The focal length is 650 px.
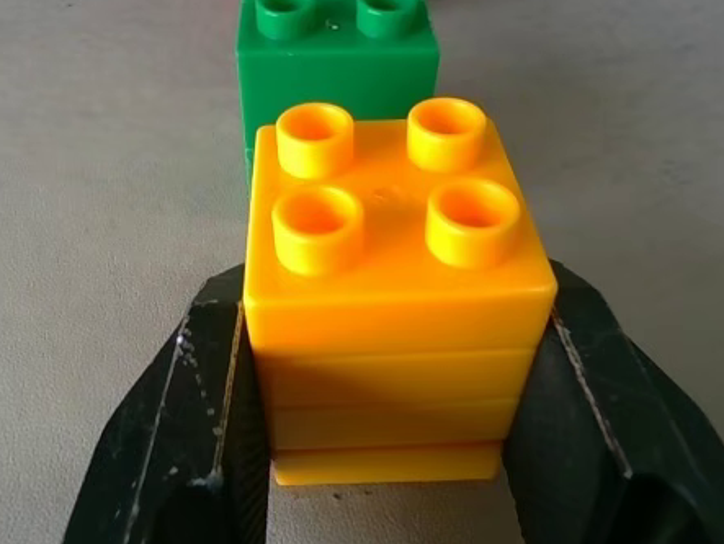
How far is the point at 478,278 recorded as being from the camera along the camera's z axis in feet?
0.222

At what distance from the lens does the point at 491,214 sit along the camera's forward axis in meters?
0.072

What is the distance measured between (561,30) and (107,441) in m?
0.151

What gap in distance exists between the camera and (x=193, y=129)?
5.25 inches

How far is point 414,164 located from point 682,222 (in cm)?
6.9

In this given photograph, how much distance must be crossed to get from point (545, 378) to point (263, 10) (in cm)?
7.1

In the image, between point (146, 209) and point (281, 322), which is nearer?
point (281, 322)

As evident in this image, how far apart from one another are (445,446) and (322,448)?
0.016 m

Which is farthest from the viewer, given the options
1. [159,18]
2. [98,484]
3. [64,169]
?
[159,18]

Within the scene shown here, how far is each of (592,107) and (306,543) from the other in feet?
0.377

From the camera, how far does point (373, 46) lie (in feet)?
0.309

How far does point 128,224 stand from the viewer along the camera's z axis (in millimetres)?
115

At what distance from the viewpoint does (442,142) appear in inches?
3.06

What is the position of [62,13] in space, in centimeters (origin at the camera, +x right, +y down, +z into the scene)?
(-8.1, -7.0, 16.4)

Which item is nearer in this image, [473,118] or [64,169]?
[473,118]

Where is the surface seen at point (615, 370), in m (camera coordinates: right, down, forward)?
(0.025, 0.010, 0.066)

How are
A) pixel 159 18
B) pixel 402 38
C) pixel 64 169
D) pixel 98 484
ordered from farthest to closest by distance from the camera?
pixel 159 18 → pixel 64 169 → pixel 402 38 → pixel 98 484

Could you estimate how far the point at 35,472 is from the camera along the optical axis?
85 mm

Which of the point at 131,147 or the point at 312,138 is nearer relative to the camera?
the point at 312,138

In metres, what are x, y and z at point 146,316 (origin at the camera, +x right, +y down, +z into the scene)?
(-0.033, 0.007, 0.097)

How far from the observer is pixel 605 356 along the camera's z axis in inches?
2.63

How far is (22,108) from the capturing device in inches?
5.40

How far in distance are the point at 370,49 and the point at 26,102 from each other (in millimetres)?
90
